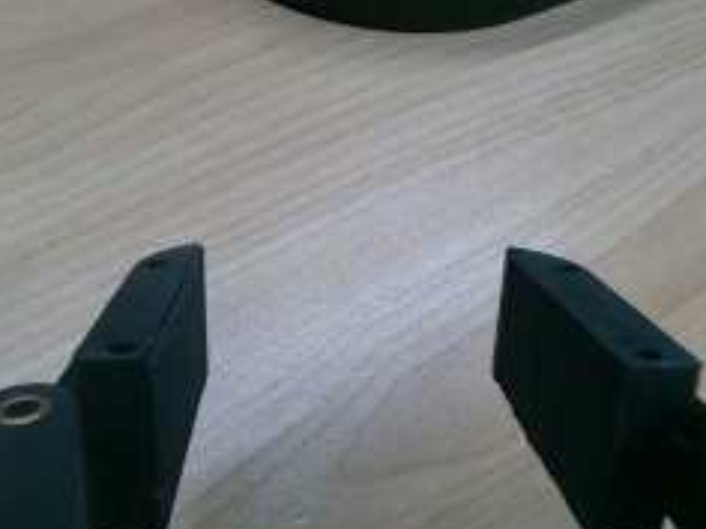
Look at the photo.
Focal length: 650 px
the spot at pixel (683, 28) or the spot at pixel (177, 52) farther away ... the spot at pixel (683, 28)
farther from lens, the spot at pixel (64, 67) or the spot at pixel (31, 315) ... the spot at pixel (64, 67)
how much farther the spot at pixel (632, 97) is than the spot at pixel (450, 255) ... 0.046 m
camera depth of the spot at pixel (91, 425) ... 0.069 m
